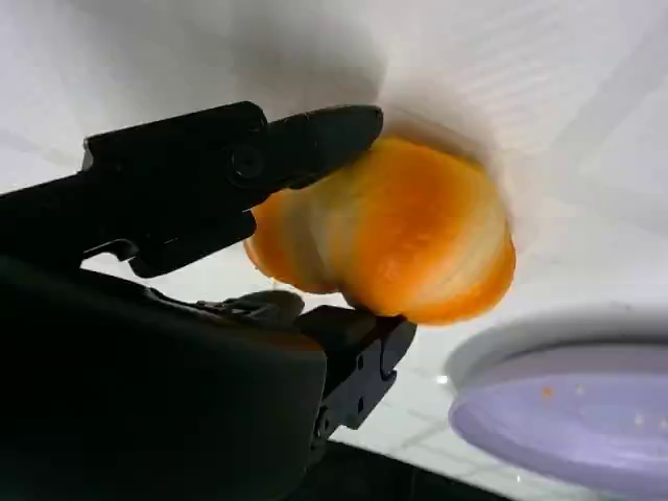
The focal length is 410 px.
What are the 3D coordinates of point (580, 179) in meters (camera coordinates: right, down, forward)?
(0.079, -0.024, 0.131)

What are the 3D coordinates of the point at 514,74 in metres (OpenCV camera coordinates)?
(0.050, -0.050, 0.112)

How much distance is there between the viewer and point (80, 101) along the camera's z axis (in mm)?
172

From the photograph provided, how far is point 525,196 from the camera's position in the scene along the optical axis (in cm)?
14.3

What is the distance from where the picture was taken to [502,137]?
0.419ft

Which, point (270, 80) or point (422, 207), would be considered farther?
point (270, 80)

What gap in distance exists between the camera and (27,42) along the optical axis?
0.511 feet

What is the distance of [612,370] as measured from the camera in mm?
173

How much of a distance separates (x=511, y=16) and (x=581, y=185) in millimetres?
61

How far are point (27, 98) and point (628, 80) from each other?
225 mm

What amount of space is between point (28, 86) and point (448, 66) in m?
0.174

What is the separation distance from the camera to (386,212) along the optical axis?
10.7 cm

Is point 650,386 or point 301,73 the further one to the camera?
point 650,386

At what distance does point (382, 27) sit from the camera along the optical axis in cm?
11.3

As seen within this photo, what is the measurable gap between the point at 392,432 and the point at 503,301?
290 mm

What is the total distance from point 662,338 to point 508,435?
15.1 centimetres

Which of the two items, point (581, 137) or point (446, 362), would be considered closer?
point (581, 137)

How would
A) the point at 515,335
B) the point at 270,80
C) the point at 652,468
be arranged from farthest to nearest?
the point at 652,468, the point at 515,335, the point at 270,80

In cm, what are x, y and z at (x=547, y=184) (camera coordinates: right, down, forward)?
(7.1, -2.4, 13.6)

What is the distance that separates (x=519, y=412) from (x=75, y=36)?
1.046 feet

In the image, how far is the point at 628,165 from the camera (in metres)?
0.122

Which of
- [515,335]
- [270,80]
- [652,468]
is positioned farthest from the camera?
[652,468]

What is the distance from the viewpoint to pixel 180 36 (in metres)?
0.134
